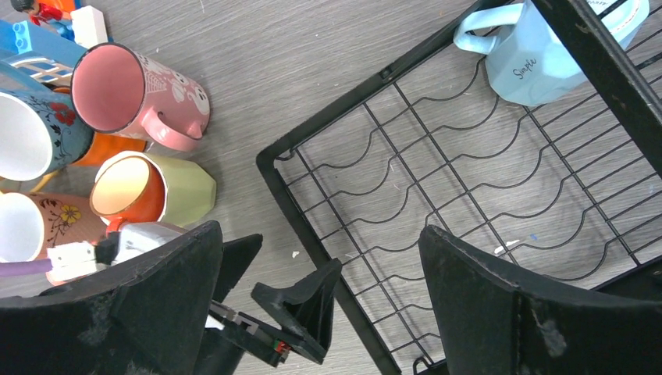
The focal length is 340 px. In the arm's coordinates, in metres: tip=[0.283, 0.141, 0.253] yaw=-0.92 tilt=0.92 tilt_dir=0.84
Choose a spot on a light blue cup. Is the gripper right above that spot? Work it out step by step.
Light blue cup: pixel (534, 70)
Going straight down, the gripper lands at: (374, 212)
Offset right in the picture ≈ 0.132 m
Offset up in the picture ≈ 0.113 m
Picture right, in the arm's axes = (cos(yaw), sin(yaw)) = (cos(-0.92), sin(-0.92)) = (0.606, -0.796)
Picture up, in the arm's axes = (-sin(yaw), cos(yaw)) = (0.796, 0.606)
Move = offset right × picture right + offset up × picture up = 0.132 × (0.606, -0.796) + 0.113 × (0.796, 0.606) = (0.170, -0.037) m
New position = tip + move = (0.283, 0.141) + (0.170, -0.037) = (0.453, 0.104) m
Length of the move = √(0.170² + (-0.037)²) = 0.174 m
Lined up (within 0.02 m)? 0.174 ≥ 0.02, so no
